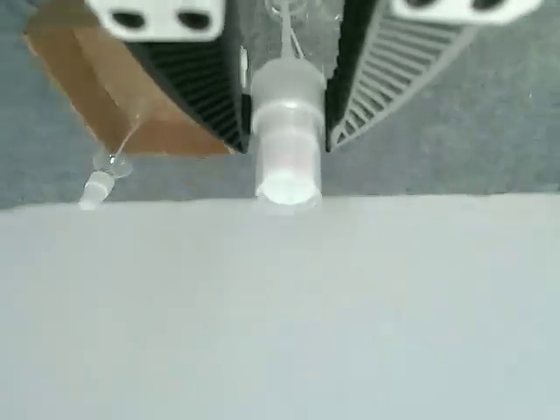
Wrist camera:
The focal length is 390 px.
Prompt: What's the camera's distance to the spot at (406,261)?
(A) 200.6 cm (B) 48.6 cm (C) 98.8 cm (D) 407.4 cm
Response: B

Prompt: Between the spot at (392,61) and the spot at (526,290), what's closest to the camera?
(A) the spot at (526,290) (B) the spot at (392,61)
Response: B

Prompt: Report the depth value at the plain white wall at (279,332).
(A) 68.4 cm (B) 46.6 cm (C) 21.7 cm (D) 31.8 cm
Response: B

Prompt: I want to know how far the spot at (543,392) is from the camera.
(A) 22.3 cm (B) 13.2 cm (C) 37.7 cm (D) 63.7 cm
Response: C

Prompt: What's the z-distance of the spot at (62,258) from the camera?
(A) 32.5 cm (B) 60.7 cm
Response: B

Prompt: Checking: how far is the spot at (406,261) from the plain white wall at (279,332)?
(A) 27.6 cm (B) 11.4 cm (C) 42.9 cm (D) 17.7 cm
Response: D

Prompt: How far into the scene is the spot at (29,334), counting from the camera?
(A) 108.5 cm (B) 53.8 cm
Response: B

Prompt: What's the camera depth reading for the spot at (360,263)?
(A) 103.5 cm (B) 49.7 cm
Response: B

